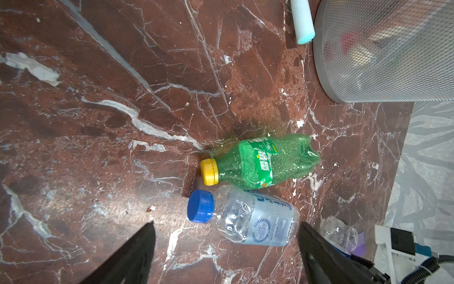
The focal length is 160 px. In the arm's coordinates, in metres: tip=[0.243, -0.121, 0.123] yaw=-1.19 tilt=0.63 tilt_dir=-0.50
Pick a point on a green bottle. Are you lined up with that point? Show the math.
Green bottle: pixel (265, 161)
Where the gripper would land if it went straight down: (177, 178)
Offset right in the picture ≈ 0.089 m
Offset up in the picture ≈ 0.021 m
Picture right, in the arm's axes = (cos(yaw), sin(yaw)) = (cos(-1.19), sin(-1.19)) = (0.372, -0.928)
Picture up, in the arm's axes = (-sin(yaw), cos(yaw)) = (0.928, 0.372)
Move = offset right × picture right + offset up × picture up = 0.089 × (0.372, -0.928) + 0.021 × (0.928, 0.372) = (0.053, -0.075) m
Target = tip + move = (0.243, -0.121) + (0.053, -0.075) = (0.296, -0.196) m
Length of the move = √(0.053² + (-0.075)²) = 0.092 m
Lined up (within 0.02 m)? 0.092 ≥ 0.02, so no
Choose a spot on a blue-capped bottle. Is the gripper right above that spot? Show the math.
Blue-capped bottle: pixel (253, 217)
Where the gripper would land if it went straight down: (177, 178)
Offset right in the picture ≈ 0.073 m
Offset up in the picture ≈ -0.040 m
Picture right, in the arm's axes = (cos(yaw), sin(yaw)) = (cos(-1.19), sin(-1.19)) = (0.372, -0.928)
Picture up, in the arm's axes = (-sin(yaw), cos(yaw)) = (0.928, 0.372)
Move = offset right × picture right + offset up × picture up = 0.073 × (0.372, -0.928) + (-0.040) × (0.928, 0.372) = (-0.010, -0.083) m
Target = tip + move = (0.243, -0.121) + (-0.010, -0.083) = (0.233, -0.204) m
Length of the move = √((-0.010)² + (-0.083)²) = 0.084 m
Lined up (within 0.02 m)? 0.084 ≥ 0.02, so no
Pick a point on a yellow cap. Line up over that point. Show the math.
Yellow cap: pixel (208, 166)
Where the gripper would land if it went straight down: (177, 178)
Offset right in the picture ≈ 0.030 m
Offset up in the picture ≈ 0.017 m
Picture right, in the arm's axes = (cos(yaw), sin(yaw)) = (cos(-1.19), sin(-1.19)) = (0.372, -0.928)
Picture up, in the arm's axes = (-sin(yaw), cos(yaw)) = (0.928, 0.372)
Move = offset right × picture right + offset up × picture up = 0.030 × (0.372, -0.928) + 0.017 × (0.928, 0.372) = (0.027, -0.022) m
Target = tip + move = (0.243, -0.121) + (0.027, -0.022) = (0.270, -0.143) m
Length of the move = √(0.027² + (-0.022)²) = 0.035 m
Already lined up (within 0.02 m)? 0.035 ≥ 0.02, so no
